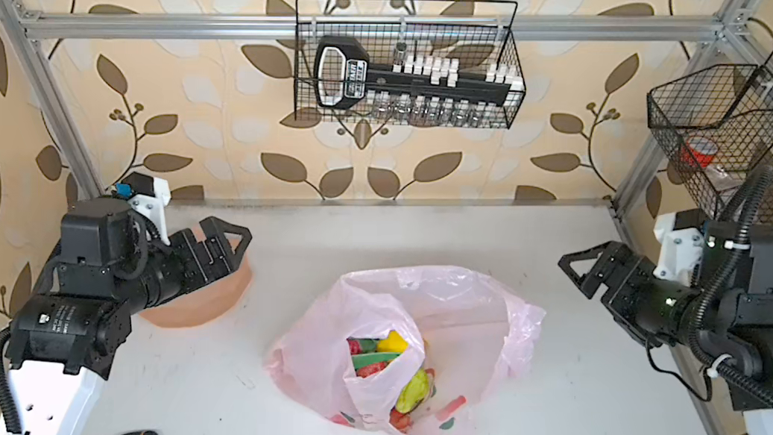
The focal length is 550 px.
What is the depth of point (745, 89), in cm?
85.5
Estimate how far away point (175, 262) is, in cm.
60.0
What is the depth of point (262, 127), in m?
1.112
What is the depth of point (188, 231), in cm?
59.6
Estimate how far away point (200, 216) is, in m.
1.228
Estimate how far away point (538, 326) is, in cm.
67.5
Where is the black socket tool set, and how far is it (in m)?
(470, 97), 0.866 m
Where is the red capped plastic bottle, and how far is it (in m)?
(703, 148), 0.893 m
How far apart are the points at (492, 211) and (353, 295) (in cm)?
66.5
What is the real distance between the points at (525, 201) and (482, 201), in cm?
10.1
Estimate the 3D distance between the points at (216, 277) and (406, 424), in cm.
44.8
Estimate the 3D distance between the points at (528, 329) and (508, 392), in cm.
29.8
